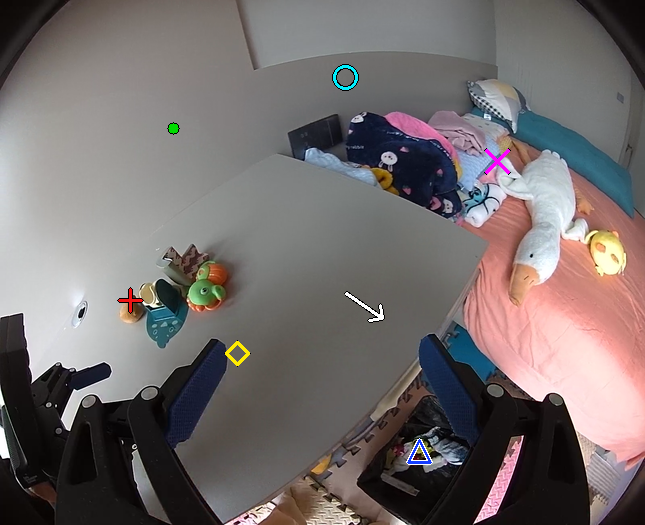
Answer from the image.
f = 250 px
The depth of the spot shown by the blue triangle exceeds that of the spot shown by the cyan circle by eleven centimetres.
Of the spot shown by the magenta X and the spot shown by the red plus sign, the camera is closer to the spot shown by the red plus sign.
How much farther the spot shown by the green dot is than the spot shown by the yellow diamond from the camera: ten centimetres.
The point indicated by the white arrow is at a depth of twenty-four centimetres.
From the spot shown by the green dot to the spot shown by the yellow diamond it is forty-two centimetres.
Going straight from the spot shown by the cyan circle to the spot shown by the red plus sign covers seventy-one centimetres.
